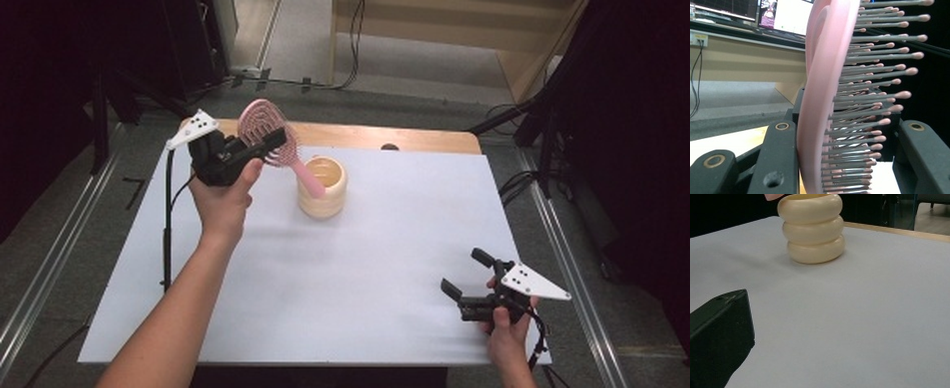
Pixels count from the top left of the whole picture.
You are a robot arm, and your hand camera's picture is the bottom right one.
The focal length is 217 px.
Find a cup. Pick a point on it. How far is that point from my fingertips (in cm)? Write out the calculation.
Where the fingertips would meet: pixel (861, 313), depth: about 11.2 cm
Cup: pixel (813, 227), depth: about 32.7 cm
Forward = object depth - fingertip depth = 32.7 - 11.2 = 21.5 cm
Right of the fingertips: about -5.6 cm
Down from the fingertips: about -11.7 cm
Straight-line distance = sqrt(forward^2 + right^2 + down^2) = sqrt(21.5^2 + (-5.6)^2 + (-11.7)^2) = 25.1 cm
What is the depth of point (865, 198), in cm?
147.1
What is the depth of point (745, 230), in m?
0.588
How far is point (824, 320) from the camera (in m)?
0.235
